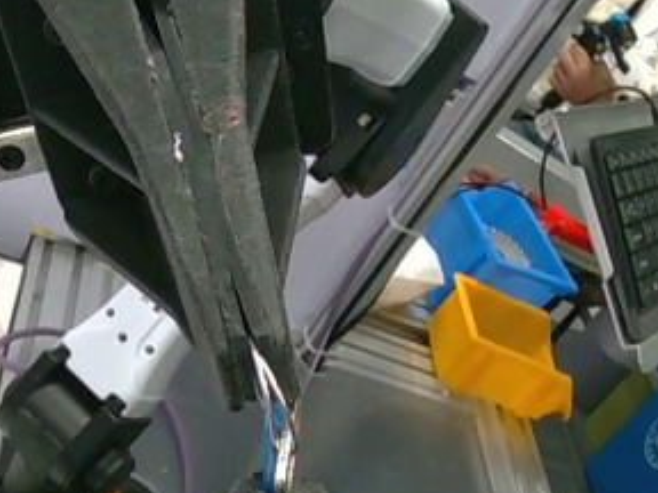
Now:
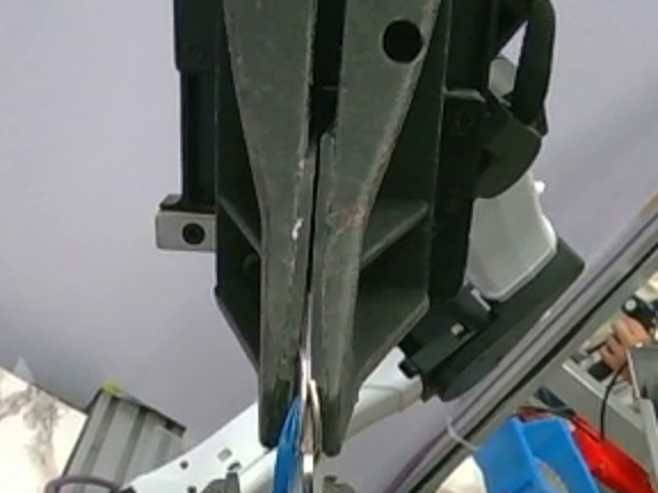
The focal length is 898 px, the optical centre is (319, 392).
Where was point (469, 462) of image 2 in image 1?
[420, 246]
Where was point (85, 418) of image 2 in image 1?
[22, 268]
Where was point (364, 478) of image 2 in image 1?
[315, 280]
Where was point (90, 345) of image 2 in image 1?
[9, 192]
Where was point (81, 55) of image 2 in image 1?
out of view
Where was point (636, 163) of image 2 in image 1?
out of view
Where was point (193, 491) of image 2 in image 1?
[128, 337]
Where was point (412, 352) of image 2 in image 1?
[326, 158]
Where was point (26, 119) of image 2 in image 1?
out of view
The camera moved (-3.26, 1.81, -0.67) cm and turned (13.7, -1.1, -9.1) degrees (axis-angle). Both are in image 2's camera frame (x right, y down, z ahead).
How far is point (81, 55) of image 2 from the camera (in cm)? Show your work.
Same point in image 1: out of view, so can't triangulate
Estimated depth ≈ 69.8 cm
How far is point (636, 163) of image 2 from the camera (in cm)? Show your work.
Same point in image 1: out of view, so can't triangulate
Estimated depth ≈ 72.9 cm
